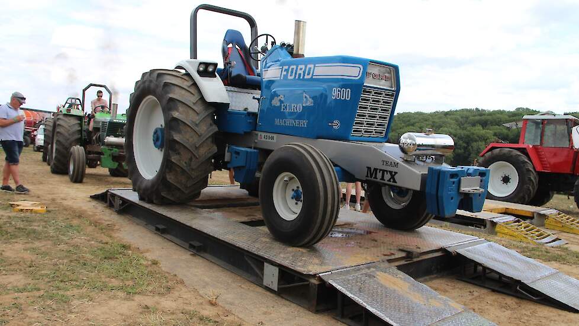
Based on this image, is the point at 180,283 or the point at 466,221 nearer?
the point at 180,283

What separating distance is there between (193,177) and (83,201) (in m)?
3.03

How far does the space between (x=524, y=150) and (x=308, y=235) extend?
8.90 meters

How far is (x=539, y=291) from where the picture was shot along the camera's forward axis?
4.07 meters

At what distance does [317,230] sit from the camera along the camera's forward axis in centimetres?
403

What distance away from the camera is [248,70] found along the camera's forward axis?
678 centimetres

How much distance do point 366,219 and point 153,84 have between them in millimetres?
3179

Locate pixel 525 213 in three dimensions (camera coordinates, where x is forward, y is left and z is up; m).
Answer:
(8.72, -4.31, -0.91)

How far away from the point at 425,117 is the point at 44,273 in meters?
19.0

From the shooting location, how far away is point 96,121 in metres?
11.1

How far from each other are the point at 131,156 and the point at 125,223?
1.06 metres

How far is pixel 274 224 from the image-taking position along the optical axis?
4465 mm

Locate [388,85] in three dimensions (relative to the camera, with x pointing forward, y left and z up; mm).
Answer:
(5043, -1041, 816)

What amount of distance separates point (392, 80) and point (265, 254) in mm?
2345

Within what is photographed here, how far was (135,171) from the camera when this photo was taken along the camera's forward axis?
21.6 feet

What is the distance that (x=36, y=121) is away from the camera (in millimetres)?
28312

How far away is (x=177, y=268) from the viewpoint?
4375 mm

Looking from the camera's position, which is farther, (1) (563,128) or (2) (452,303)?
(1) (563,128)

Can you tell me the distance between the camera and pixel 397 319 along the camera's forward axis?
3.12 m

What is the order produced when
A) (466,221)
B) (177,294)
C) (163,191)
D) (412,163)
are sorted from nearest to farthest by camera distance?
(177,294) < (412,163) < (163,191) < (466,221)

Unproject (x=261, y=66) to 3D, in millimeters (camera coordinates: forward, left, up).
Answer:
(5824, 336, 1180)

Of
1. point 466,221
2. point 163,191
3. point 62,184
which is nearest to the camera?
point 163,191
